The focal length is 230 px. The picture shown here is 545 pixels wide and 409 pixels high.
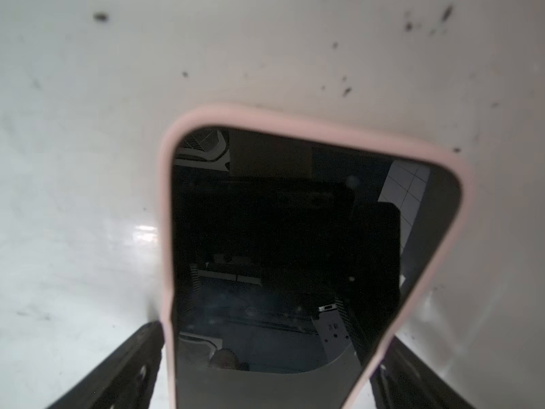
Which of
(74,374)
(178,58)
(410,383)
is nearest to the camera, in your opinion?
(178,58)

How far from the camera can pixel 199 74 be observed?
50 mm

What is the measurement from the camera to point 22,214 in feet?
0.215

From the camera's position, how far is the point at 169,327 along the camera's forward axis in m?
0.086

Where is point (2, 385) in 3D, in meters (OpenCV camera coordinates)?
(-0.131, 0.082, 0.105)

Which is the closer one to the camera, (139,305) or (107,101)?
(107,101)

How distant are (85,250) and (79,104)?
0.144 feet

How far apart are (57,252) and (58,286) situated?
0.016 metres

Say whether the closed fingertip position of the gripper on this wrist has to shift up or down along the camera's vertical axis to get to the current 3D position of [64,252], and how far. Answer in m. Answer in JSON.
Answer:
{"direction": "up", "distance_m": 0.036}

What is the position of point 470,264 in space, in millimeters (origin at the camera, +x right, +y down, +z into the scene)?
(68, 19, 81)

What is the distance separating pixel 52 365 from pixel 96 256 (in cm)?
7.1

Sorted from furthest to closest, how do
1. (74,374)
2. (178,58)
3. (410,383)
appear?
1. (74,374)
2. (410,383)
3. (178,58)

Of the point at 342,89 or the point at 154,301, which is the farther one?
the point at 154,301

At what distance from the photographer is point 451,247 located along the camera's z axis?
0.077 m

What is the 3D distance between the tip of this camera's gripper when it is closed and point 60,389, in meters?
0.107

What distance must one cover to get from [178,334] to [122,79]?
0.272 ft

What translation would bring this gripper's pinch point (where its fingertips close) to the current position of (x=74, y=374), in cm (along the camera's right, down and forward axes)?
(-8.9, 2.3, 0.7)

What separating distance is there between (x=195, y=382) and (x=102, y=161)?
94mm

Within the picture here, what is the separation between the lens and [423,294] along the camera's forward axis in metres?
0.086

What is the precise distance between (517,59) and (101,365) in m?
0.132

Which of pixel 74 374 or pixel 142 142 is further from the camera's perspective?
pixel 74 374

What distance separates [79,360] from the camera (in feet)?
0.322

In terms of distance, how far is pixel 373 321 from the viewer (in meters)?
0.085

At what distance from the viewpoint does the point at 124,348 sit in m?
0.073

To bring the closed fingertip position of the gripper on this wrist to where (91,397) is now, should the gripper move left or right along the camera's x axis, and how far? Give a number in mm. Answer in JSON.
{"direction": "left", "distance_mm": 43}

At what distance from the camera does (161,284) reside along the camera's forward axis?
0.079m

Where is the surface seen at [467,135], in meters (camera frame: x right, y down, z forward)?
(0.050, -0.017, 0.060)
